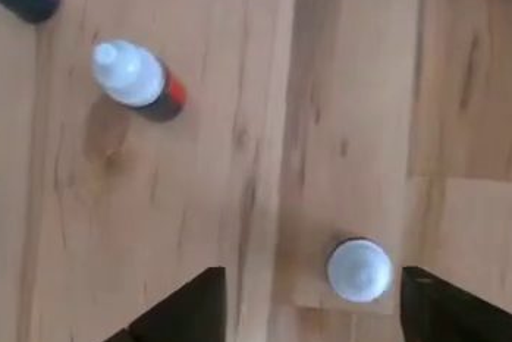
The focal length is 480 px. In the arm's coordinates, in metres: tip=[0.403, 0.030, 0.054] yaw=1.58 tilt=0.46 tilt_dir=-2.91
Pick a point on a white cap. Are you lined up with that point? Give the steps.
White cap: pixel (358, 263)
Going straight down, the gripper lands at: (322, 271)
Gap right in the picture ≈ 0.010 m
Gap up in the picture ≈ 0.004 m
Picture right, in the arm's axes = (cos(yaw), sin(yaw)) = (cos(1.58), sin(1.58)) = (-0.009, 1.000)
Picture up, in the arm's axes = (-sin(yaw), cos(yaw)) = (-1.000, -0.009)
Move = gap right × picture right + gap up × picture up = 0.010 × (-0.009, 1.000) + 0.004 × (-1.000, -0.009) = (-0.004, 0.010) m
Target = tip + move = (0.403, 0.030) + (-0.004, 0.010) = (0.399, 0.040) m
Length of the move = √((-0.004)² + 0.010²) = 0.011 m
Lined up (within 0.02 m)? 0.011 < 0.02, so yes
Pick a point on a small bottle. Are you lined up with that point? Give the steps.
Small bottle: pixel (137, 79)
Going straight down, the gripper lands at: (322, 271)
Gap right in the picture ≈ -0.052 m
Gap up in the picture ≈ 0.056 m
Picture right, in the arm's axes = (cos(yaw), sin(yaw)) = (cos(1.58), sin(1.58)) = (-0.009, 1.000)
Picture up, in the arm's axes = (-sin(yaw), cos(yaw)) = (-1.000, -0.009)
Move = gap right × picture right + gap up × picture up = -0.052 × (-0.009, 1.000) + 0.056 × (-1.000, -0.009) = (-0.056, -0.053) m
Target = tip + move = (0.403, 0.030) + (-0.056, -0.053) = (0.347, -0.023) m
Length of the move = √((-0.056)² + (-0.053)²) = 0.077 m
Lined up (within 0.02 m)? 0.077 ≥ 0.02, so no
